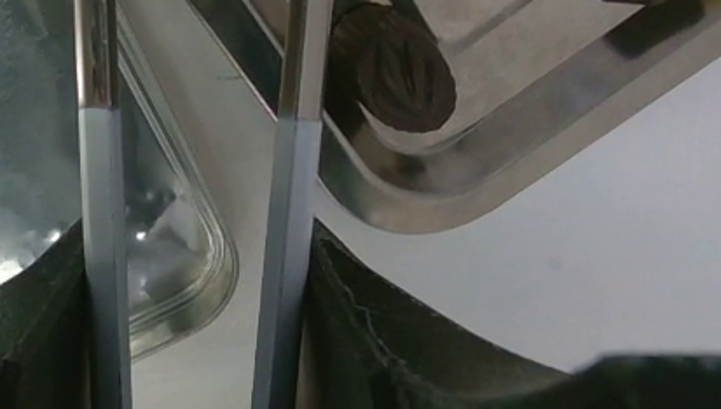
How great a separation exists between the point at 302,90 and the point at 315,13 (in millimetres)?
11

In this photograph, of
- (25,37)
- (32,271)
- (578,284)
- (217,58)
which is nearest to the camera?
(32,271)

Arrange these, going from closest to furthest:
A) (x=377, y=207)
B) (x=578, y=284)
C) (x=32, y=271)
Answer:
(x=32, y=271) < (x=377, y=207) < (x=578, y=284)

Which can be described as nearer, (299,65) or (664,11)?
(299,65)

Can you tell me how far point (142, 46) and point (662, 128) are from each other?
0.503 ft

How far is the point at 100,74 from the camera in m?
0.094

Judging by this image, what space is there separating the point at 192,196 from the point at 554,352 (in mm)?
138

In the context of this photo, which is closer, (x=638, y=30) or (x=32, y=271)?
(x=32, y=271)

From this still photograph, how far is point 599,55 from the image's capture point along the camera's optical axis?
21.5 cm

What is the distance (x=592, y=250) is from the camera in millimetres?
253

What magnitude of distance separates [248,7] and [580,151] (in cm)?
10.1

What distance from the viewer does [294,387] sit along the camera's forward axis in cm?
11.5

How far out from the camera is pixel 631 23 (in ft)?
0.707

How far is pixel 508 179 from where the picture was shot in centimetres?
21.5

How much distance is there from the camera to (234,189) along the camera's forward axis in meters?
0.199

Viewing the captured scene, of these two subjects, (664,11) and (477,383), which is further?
(664,11)

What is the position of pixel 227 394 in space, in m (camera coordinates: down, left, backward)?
(0.057, 0.041, -0.232)

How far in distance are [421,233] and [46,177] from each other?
0.101 meters

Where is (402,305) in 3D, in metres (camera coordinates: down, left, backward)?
(0.012, -0.005, -0.099)

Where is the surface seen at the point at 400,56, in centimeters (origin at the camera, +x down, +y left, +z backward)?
(-3.5, -0.9, -18.3)

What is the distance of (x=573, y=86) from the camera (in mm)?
214

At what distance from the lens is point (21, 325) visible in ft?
0.269

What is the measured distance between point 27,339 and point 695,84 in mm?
209
